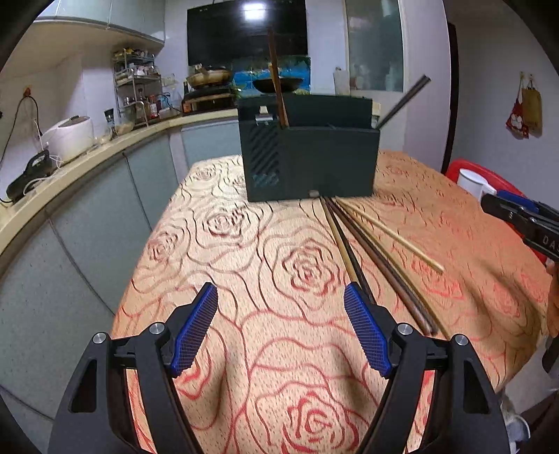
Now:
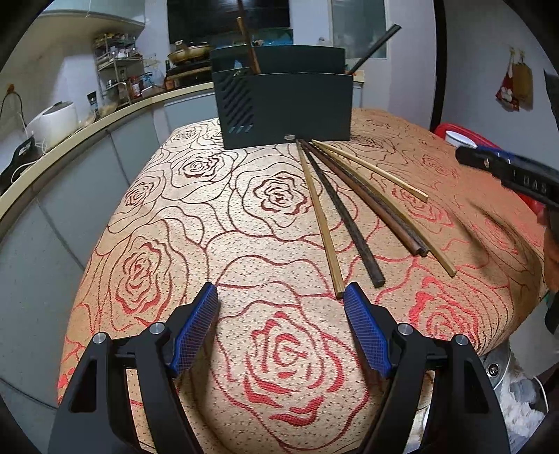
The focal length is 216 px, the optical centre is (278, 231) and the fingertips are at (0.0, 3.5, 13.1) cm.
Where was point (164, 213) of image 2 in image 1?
[193, 280]
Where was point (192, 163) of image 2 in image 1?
[216, 216]
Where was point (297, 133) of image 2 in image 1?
[321, 189]
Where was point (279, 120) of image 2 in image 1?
[305, 176]
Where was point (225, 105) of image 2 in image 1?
[252, 158]
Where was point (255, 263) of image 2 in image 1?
[288, 346]
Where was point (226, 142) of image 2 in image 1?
[250, 194]
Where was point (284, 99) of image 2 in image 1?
[312, 156]
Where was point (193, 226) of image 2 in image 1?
[226, 301]
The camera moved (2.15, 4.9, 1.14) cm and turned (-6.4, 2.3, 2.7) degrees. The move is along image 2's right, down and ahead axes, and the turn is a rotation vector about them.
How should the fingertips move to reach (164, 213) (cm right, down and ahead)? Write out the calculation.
Same point in image 1: (193, 280)
Lens distortion: too large to triangulate
Estimated depth ≈ 19.7 cm
Right of the camera ≈ -11.7 cm
Down from the camera ≈ -1.8 cm
Offset = (right, down, depth) - fingertips = (-11.7, -1.8, 19.7) - (0.0, 3.5, 13.1) = (-11.7, -5.3, 6.6) cm
Between the fingers? no
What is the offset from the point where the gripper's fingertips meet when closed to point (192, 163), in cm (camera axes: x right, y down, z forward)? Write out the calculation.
Same point in image 1: (216, 216)
Lens distortion: too large to triangulate
Estimated depth ≈ 28.7 cm
Right of the camera ≈ -12.6 cm
Down from the camera ≈ -10.1 cm
Offset = (right, down, depth) - fingertips = (-12.6, -10.1, 28.7) - (0.0, 3.5, 13.1) = (-12.6, -13.6, 15.6) cm
Between the fingers? no
